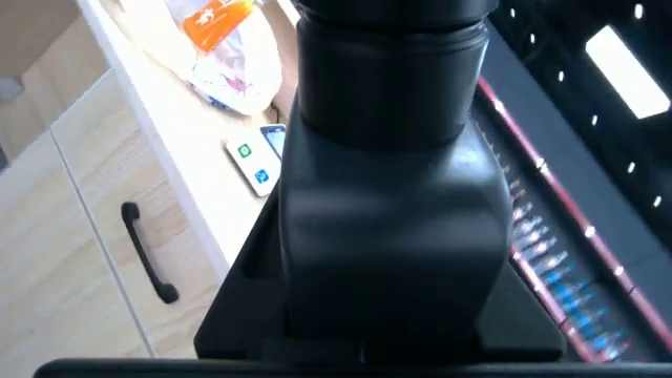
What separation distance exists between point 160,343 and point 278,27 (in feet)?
2.538

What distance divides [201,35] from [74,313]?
46.8 centimetres

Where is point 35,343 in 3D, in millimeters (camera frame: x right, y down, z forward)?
(-418, 213, 481)

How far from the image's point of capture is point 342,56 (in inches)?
2.08

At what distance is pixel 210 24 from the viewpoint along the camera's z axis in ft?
1.937

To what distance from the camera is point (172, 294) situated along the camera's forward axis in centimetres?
38.9

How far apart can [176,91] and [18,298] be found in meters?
0.372

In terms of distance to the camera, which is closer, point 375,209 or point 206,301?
point 375,209

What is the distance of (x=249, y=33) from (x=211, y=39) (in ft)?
0.335

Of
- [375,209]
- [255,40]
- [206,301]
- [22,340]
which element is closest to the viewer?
[375,209]

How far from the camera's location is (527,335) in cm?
6.8

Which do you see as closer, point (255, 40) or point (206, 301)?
point (206, 301)

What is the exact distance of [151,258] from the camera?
0.405 m

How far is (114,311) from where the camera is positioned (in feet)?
1.398

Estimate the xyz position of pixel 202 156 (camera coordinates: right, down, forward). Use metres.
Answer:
(-0.176, -0.044, 0.455)

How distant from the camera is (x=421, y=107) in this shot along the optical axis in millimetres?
55

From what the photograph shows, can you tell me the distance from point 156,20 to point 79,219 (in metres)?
0.295

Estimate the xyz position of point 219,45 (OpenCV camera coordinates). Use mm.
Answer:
(-231, -289, 688)

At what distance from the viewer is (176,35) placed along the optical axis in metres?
0.518

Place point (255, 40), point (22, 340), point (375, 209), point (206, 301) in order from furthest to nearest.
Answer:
point (255, 40), point (22, 340), point (206, 301), point (375, 209)

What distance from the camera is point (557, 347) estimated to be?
2.59 inches

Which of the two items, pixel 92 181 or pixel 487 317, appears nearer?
pixel 487 317

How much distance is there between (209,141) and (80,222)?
193mm
